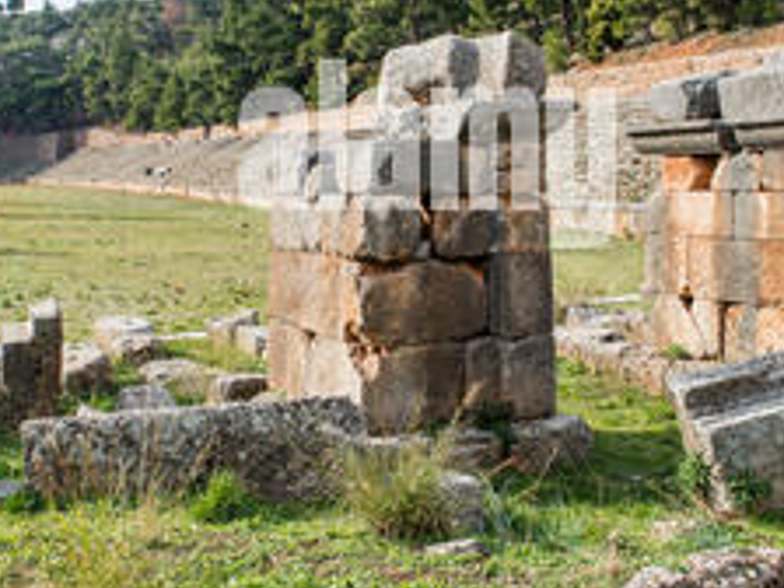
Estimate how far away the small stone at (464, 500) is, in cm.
462.1
